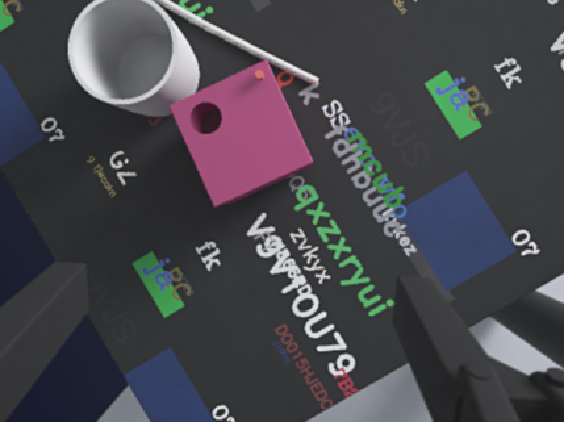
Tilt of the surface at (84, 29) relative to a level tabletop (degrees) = 89
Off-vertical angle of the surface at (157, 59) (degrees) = 90
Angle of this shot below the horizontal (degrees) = 86
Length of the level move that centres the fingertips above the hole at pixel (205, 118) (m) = 0.084
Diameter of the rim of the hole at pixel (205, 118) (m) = 0.020
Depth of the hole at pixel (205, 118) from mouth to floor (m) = 0.035
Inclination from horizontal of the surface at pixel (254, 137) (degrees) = 0
